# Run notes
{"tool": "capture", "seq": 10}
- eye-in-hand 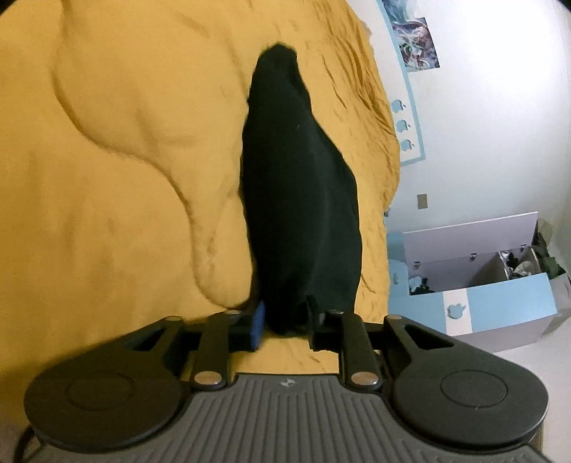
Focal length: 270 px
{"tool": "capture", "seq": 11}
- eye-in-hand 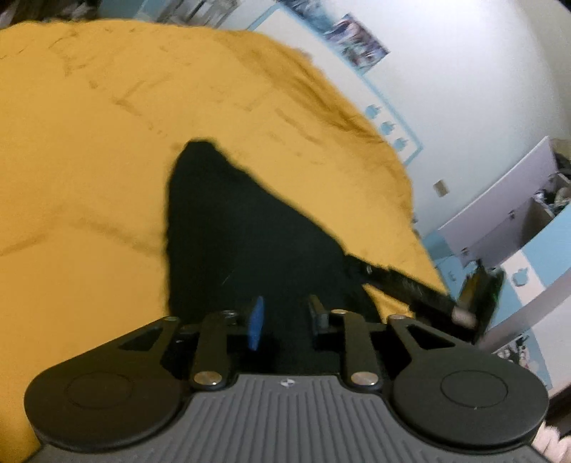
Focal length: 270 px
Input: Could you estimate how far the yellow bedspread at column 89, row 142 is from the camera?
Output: About 0.19 metres
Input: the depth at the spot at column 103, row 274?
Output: About 0.14 metres
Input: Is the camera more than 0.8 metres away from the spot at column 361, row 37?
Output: Yes
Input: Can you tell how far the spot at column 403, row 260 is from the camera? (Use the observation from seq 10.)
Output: About 2.30 metres
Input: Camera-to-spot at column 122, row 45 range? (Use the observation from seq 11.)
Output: About 0.33 metres
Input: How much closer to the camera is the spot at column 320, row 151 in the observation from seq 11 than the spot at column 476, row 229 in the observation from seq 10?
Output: 0.92 metres
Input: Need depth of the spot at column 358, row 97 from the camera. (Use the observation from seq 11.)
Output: About 1.72 metres
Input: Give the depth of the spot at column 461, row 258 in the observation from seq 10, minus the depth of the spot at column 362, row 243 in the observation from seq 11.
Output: 1.44 metres
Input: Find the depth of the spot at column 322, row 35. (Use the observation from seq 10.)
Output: About 0.95 metres
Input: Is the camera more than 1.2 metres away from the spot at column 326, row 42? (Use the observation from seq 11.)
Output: Yes
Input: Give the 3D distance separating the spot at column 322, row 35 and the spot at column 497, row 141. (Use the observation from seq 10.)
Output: About 1.77 metres
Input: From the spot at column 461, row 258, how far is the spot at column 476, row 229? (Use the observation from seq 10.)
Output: About 0.34 metres
